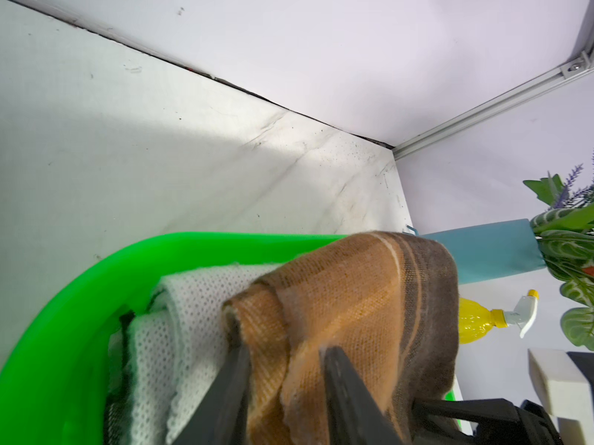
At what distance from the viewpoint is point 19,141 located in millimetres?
153

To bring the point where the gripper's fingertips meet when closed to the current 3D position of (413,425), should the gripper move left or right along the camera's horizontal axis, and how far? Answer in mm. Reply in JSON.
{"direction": "right", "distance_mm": 106}

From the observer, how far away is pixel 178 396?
95 mm

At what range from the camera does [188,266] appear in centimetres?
12.3

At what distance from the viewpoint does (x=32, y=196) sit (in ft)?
0.498

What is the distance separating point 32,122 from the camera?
0.159 metres

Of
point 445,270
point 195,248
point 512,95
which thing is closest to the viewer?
point 195,248

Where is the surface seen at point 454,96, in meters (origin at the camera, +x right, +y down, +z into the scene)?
(0.315, -0.236, 0.498)

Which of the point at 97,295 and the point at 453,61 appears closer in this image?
the point at 97,295

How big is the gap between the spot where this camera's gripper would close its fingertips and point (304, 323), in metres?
0.014

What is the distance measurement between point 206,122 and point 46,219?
0.509 ft

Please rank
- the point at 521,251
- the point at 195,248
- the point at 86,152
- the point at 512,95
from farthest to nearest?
the point at 512,95 → the point at 521,251 → the point at 86,152 → the point at 195,248

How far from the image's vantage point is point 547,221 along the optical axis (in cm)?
34.5

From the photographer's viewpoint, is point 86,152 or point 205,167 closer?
point 86,152

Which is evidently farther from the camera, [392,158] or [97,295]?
[392,158]

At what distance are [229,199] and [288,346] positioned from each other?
0.183 m

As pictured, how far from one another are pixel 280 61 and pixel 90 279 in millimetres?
279

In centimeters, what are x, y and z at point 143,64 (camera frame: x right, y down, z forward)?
(-13.9, -13.4, 22.2)

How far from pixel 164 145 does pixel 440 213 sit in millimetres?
664

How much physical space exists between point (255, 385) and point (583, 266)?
0.438 metres

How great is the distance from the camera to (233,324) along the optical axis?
0.324 ft

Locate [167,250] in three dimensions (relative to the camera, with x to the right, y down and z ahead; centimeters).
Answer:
(-5.9, 1.2, 11.4)

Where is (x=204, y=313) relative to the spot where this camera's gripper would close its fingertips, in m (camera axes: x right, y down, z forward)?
(-0.037, -0.014, 0.007)

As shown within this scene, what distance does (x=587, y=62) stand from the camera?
459mm

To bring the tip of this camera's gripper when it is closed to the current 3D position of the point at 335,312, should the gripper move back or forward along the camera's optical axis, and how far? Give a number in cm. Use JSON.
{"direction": "forward", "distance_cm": 2.2}

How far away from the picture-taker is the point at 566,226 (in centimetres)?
32.4

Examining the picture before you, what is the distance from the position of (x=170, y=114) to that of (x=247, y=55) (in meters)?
0.103
